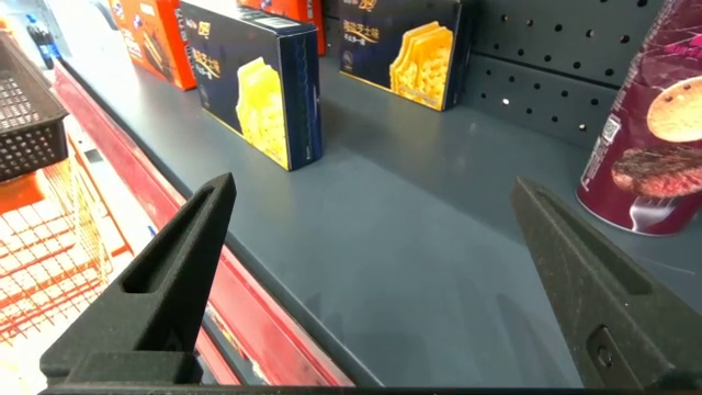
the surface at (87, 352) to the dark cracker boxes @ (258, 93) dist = 23.7 cm
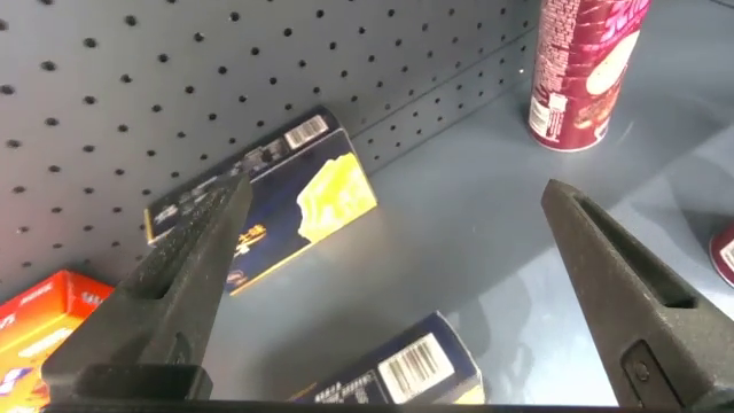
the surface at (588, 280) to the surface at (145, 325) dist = 10.4 cm
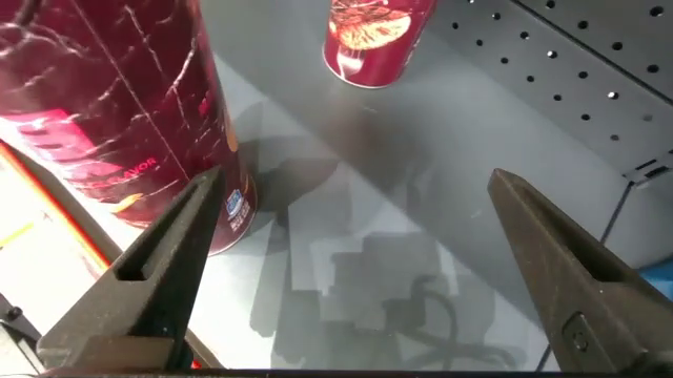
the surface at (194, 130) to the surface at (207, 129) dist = 0.7 cm
